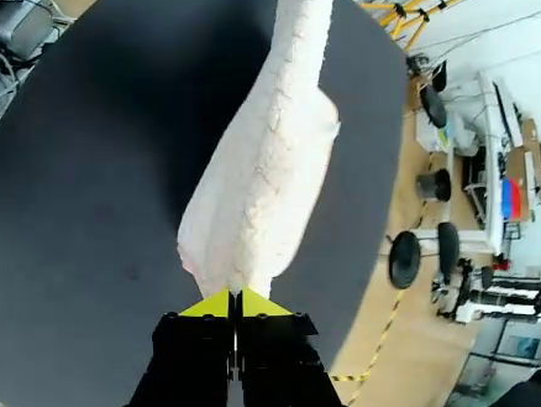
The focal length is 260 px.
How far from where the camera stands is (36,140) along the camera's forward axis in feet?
0.741

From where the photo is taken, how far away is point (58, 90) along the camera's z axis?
240 millimetres

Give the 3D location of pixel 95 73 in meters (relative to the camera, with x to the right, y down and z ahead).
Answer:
(-0.235, -0.181, 0.266)

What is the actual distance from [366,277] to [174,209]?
1.230 ft

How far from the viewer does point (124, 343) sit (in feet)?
0.875

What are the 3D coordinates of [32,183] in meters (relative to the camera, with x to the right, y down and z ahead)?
(-0.295, -0.024, 0.223)

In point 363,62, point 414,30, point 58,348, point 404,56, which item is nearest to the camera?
point 58,348

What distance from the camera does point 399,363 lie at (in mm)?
1750

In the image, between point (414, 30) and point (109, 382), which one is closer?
point (109, 382)

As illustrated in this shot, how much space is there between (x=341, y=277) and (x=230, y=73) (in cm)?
38.8

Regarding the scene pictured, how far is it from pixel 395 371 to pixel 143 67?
2.543 m

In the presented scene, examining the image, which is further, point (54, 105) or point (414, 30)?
point (414, 30)

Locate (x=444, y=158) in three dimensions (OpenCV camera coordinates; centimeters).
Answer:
(168.3, -41.1, 207.1)

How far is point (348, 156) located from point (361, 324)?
56.05 inches

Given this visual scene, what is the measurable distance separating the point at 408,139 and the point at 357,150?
166.7 centimetres

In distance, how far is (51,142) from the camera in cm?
23.7

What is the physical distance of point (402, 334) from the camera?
1.743 metres

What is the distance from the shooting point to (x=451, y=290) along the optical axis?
202.5cm

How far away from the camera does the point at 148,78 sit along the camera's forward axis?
11.95 inches

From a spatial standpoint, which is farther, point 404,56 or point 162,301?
point 404,56

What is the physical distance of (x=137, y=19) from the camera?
0.293 metres

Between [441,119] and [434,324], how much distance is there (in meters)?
1.960

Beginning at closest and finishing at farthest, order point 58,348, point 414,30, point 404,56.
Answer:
point 58,348 < point 404,56 < point 414,30
